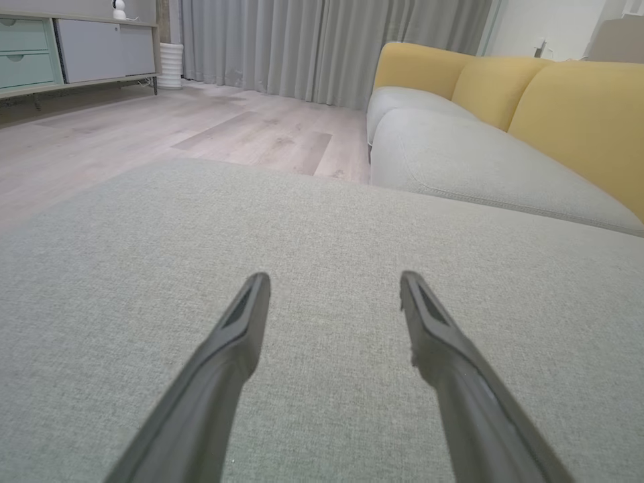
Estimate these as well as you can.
depth of the surface at (362, 433) (meters)	0.172
the surface at (57, 365) ↔ the surface at (362, 433) distance (meters)	0.178
the surface at (351, 456) z distance from camera (meters)	0.163
the surface at (394, 158) z distance from camera (meters)	0.931
the surface at (57, 365) camera range (meters)	0.185
distance from camera to the surface at (643, 159) (meters)	0.753
